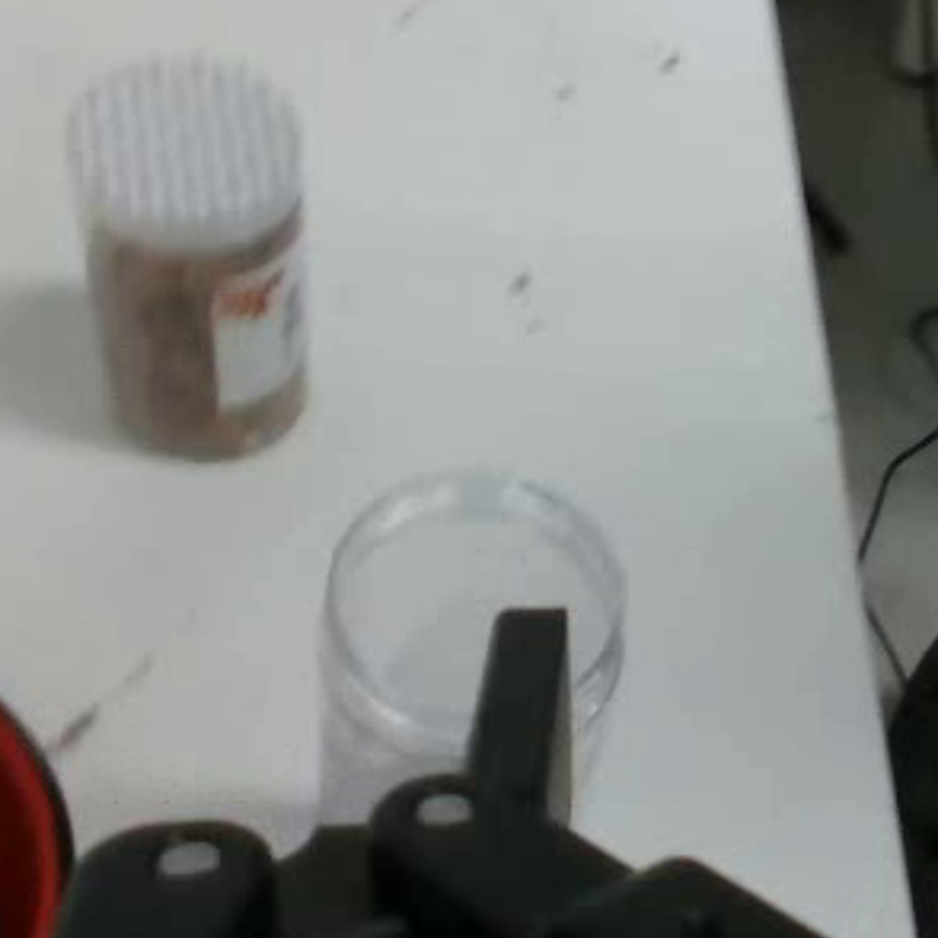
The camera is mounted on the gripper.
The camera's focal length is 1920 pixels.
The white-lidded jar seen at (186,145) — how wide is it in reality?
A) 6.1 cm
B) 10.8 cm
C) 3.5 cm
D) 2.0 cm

A)

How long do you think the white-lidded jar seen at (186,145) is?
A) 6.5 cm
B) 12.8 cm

B)

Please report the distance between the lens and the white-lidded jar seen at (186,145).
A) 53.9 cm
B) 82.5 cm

A)

